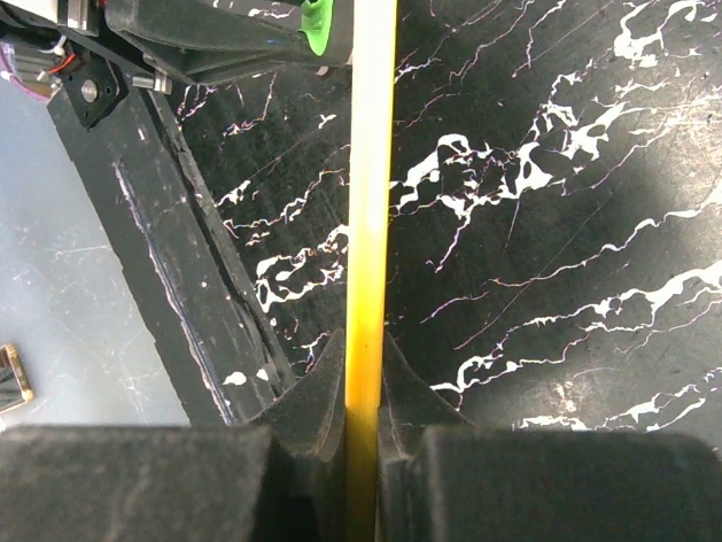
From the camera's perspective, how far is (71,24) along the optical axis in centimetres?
17.1

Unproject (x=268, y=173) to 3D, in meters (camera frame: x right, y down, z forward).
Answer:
(-0.073, -0.076, 0.394)

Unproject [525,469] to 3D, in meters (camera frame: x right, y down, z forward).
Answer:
(0.011, 0.013, 0.032)

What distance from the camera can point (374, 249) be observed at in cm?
8.1

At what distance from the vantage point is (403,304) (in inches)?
14.03

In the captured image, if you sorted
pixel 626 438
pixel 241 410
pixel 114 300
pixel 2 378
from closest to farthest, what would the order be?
pixel 626 438, pixel 241 410, pixel 114 300, pixel 2 378

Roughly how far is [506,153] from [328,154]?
12.9 cm

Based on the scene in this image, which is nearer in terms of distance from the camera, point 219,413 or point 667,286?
point 667,286

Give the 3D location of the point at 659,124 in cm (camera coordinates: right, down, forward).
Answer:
(16.0, -7.8, 26.2)

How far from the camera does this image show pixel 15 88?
53.8cm

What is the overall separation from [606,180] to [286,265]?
0.783 feet

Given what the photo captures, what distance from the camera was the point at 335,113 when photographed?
355mm

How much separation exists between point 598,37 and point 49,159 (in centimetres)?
52.9

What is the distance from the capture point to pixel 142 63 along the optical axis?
0.749 feet

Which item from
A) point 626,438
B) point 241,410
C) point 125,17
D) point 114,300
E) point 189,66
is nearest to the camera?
point 626,438

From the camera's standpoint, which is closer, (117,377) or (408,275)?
(408,275)

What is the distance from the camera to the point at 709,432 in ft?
0.907

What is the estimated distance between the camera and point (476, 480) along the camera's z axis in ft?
0.105

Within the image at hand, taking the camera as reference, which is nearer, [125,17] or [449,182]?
[125,17]

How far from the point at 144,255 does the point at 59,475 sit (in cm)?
49.0

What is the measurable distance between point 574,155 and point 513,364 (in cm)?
13.6

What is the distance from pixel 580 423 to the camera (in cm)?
31.1

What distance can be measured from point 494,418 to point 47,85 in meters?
0.526
